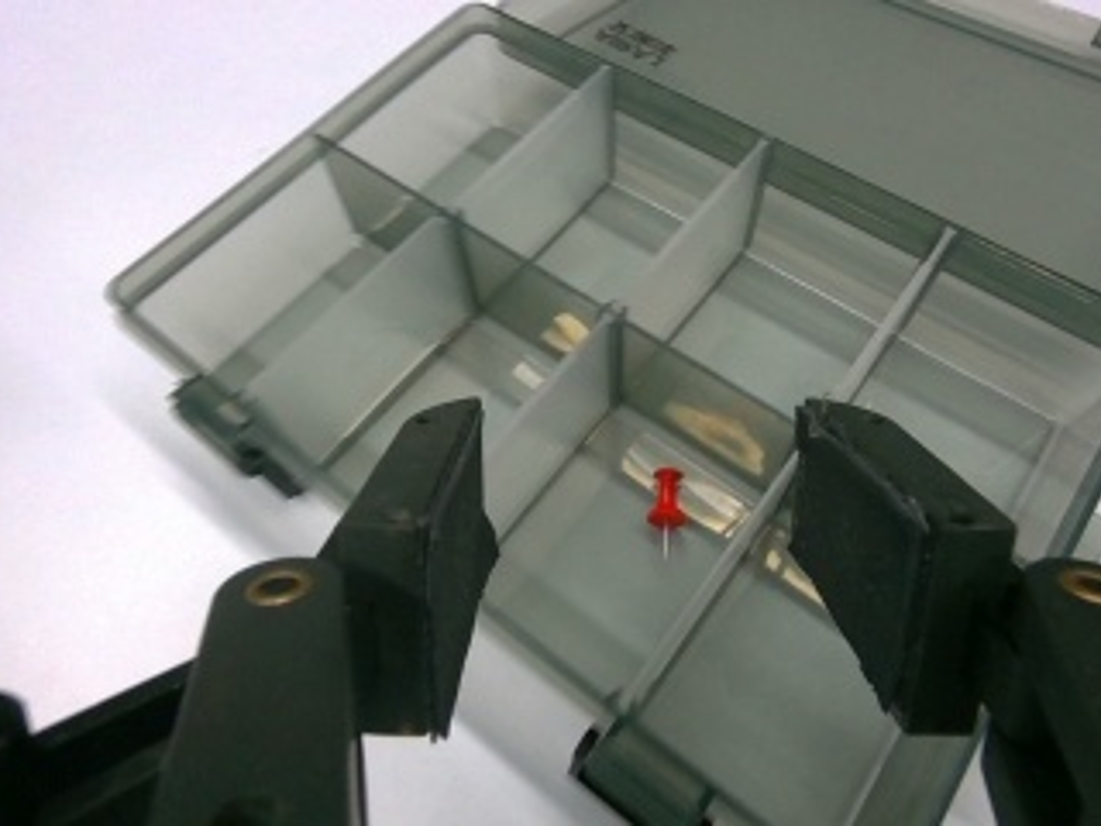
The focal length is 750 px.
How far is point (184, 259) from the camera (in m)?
0.178
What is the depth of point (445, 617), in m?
0.078
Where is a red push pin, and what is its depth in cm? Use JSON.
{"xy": [665, 517], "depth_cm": 17.6}
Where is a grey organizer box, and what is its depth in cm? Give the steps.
Pixel: (903, 242)
Endpoints: (312, 128), (1087, 516)
Size in pixels = √((1087 - 312)² + (516 - 128)²) = 867 px
Actual size ≈ 19.5 cm
Depth = focal length · actual size / size in pixels = 750 · 19.5 / 867 = 16.9 cm
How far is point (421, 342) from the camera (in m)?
0.196
